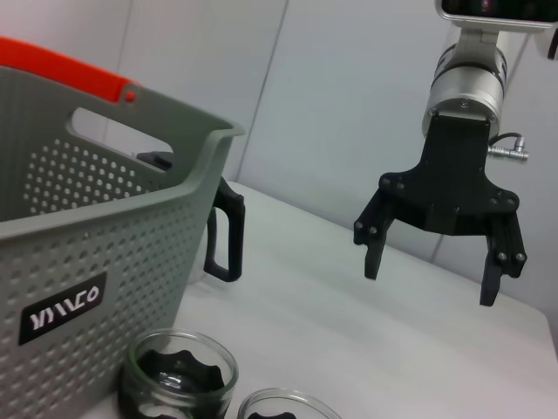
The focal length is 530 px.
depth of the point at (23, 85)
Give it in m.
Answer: It's about 0.475 m away.
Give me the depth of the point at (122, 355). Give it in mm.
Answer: 357 mm, roughly.
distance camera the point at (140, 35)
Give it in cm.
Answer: It's about 64.1 cm away.
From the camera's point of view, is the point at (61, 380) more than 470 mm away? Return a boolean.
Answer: False
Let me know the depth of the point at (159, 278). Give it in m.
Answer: That's 0.363 m.
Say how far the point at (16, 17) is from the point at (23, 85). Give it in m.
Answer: Estimated: 0.065 m.
